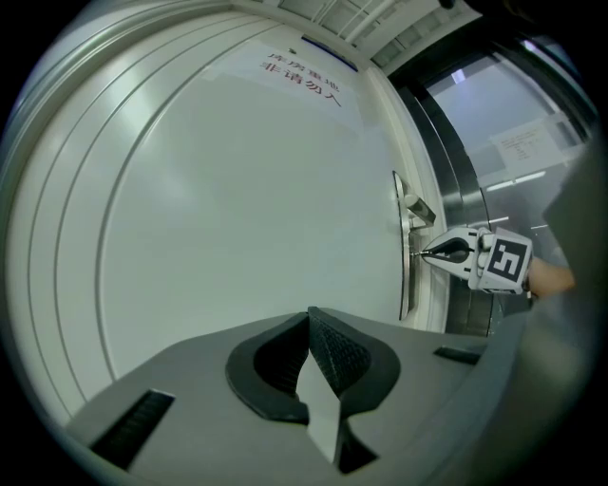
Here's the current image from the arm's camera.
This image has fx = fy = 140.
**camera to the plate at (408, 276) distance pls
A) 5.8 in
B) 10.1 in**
B) 10.1 in

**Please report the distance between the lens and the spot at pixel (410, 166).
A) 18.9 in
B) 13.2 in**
B) 13.2 in

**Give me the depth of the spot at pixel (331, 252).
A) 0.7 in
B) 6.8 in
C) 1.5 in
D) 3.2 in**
B) 6.8 in

